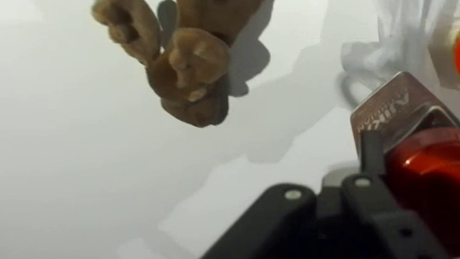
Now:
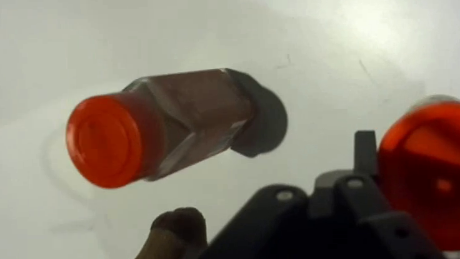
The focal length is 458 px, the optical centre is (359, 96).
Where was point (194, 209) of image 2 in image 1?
out of view
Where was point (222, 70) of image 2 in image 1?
out of view
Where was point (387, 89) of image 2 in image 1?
out of view
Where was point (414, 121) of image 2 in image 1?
moved
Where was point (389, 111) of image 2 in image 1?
out of view
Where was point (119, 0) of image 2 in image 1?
out of view
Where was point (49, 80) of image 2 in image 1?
out of view
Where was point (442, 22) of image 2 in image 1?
out of view
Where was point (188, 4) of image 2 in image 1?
out of view
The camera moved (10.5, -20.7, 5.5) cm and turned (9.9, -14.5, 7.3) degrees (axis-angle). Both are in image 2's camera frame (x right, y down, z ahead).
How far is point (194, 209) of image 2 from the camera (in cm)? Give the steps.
Same point in image 1: out of view, so can't triangulate
Depth by eye ≈ 33.0 cm
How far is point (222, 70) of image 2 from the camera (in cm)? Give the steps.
Same point in image 1: out of view, so can't triangulate
Depth by eye ≈ 30.2 cm
